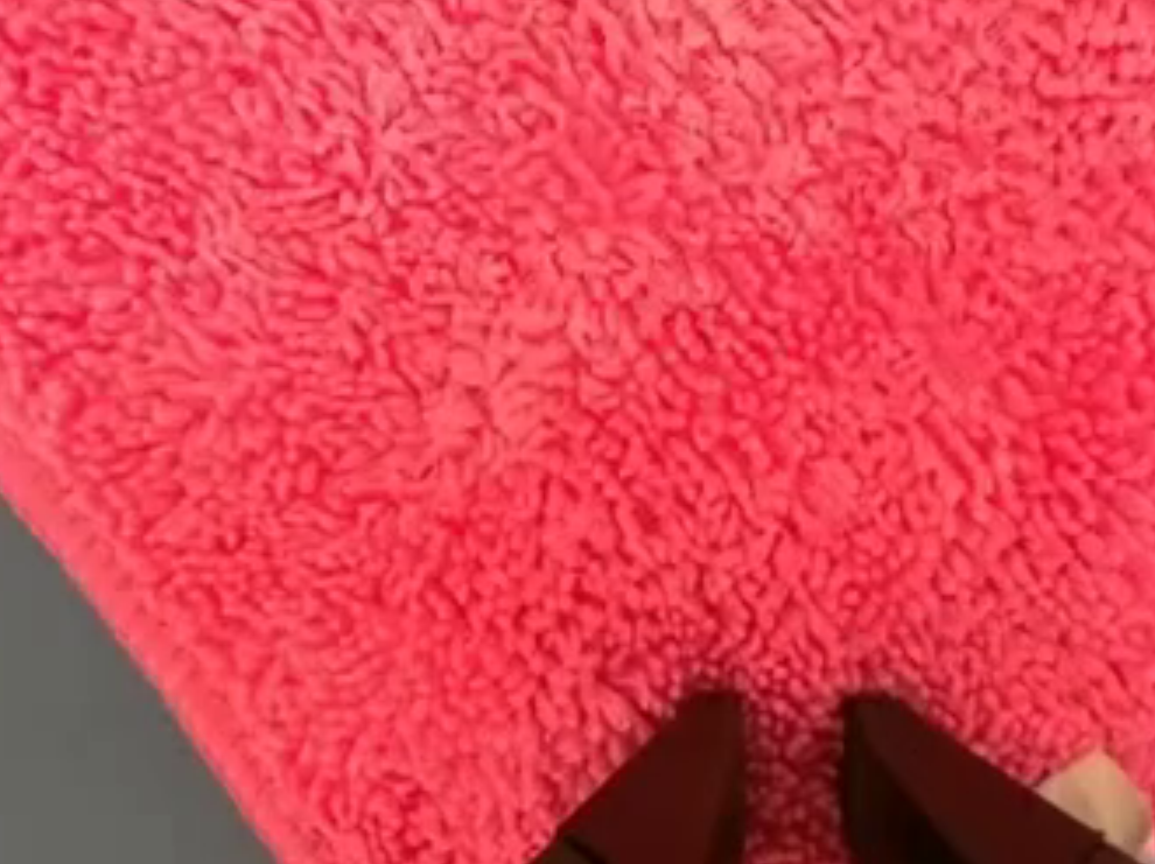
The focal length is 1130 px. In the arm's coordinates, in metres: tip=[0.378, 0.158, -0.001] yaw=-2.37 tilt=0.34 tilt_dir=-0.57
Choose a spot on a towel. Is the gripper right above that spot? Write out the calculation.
Towel: at (1006, 320)
Going straight down, the gripper lands at: (790, 746)
Gap right in the picture ≈ 0.018 m
Gap up in the picture ≈ 0.038 m
Picture right, in the arm's axes = (cos(yaw), sin(yaw)) = (cos(-2.37), sin(-2.37)) = (-0.717, -0.697)
Picture up, in the arm's axes = (-sin(yaw), cos(yaw)) = (0.697, -0.717)
Move = gap right × picture right + gap up × picture up = 0.018 × (-0.717, -0.697) + 0.038 × (0.697, -0.717) = (0.014, -0.040) m
Target = tip + move = (0.378, 0.158) + (0.014, -0.040) = (0.392, 0.118) m
Length of the move = √(0.014² + (-0.040)²) = 0.042 m
Lined up (within 0.02 m)? 0.042 ≥ 0.02, so no
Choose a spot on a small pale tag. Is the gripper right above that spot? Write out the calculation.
Small pale tag: at (1100, 778)
Going straight down, the gripper lands at: (790, 746)
Gap right in the picture ≈ 0.027 m
Gap up in the picture ≈ -0.001 m
Picture right, in the arm's axes = (cos(yaw), sin(yaw)) = (cos(-2.37), sin(-2.37)) = (-0.717, -0.697)
Picture up, in the arm's axes = (-sin(yaw), cos(yaw)) = (0.697, -0.717)
Move = gap right × picture right + gap up × picture up = 0.027 × (-0.717, -0.697) + (-0.001) × (0.697, -0.717) = (-0.020, -0.018) m
Target = tip + move = (0.378, 0.158) + (-0.020, -0.018) = (0.358, 0.140) m
Length of the move = √((-0.020)² + (-0.018)²) = 0.027 m
Lined up (within 0.02 m)? 0.027 ≥ 0.02, so no
